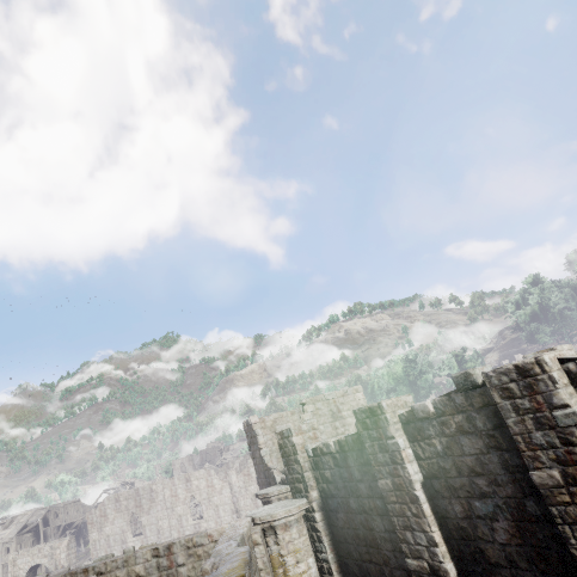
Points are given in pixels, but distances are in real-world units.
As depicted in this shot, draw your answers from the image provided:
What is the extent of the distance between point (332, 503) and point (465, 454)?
5.89 m

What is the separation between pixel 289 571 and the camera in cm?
1210

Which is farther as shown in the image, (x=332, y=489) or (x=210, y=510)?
(x=210, y=510)

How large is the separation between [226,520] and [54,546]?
75.5 feet

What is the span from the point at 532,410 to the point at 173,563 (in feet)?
37.7

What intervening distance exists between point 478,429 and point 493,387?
1332 millimetres

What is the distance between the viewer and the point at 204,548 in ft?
38.9

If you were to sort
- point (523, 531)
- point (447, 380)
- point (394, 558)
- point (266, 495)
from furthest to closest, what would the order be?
point (447, 380)
point (266, 495)
point (394, 558)
point (523, 531)

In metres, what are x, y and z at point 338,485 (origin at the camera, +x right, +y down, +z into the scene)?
(1.65, 6.84, 12.82)

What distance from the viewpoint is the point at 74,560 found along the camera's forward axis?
45841mm

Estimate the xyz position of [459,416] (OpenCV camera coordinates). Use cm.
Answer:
(403, 315, 938)

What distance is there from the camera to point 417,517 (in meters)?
9.82

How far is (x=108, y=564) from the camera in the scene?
11642 mm

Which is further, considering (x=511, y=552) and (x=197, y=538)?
(x=197, y=538)

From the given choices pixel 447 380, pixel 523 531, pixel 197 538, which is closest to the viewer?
pixel 523 531

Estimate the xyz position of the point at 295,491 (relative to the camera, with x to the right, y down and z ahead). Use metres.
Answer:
(0.21, 7.89, 14.19)

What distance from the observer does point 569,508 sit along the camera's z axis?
23.8 feet

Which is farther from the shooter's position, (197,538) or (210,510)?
(210,510)

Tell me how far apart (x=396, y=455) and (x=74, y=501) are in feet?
231

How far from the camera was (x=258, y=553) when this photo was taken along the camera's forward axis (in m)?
11.6

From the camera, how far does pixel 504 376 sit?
8.19 meters

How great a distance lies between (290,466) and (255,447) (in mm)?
10354

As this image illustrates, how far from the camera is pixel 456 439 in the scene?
942 centimetres
